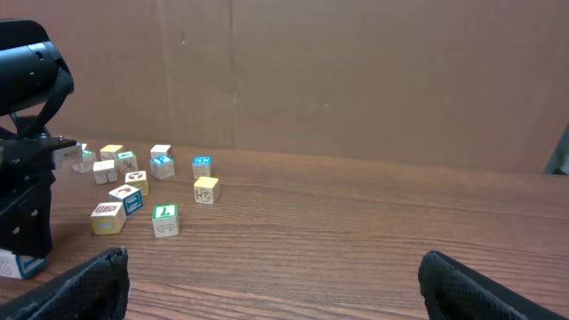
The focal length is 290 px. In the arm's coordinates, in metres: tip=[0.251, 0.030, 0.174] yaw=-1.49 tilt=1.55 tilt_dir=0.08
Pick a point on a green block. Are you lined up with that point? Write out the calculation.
Green block: at (164, 220)
Spot straight below the gripper: below the image
Error right in the image ≈ -0.145 m
Error up in the image ≈ 0.225 m
Image right, in the arm's axes = (cos(yaw), sin(yaw)) = (cos(-1.49), sin(-1.49)) = (0.081, -0.997)
Image up, in the arm's axes = (-sin(yaw), cos(yaw)) = (0.997, 0.081)
Move = error right × image right + error up × image up = -0.145 × (0.081, -0.997) + 0.225 × (0.997, 0.081) = (0.213, 0.163) m
New position = tip + move = (0.251, 0.030) + (0.213, 0.163) = (0.464, 0.193) m
Distance to move = √(0.213² + 0.163²) = 0.268 m
Lined up (within 0.02 m)? 0.268 ≥ 0.02, so no
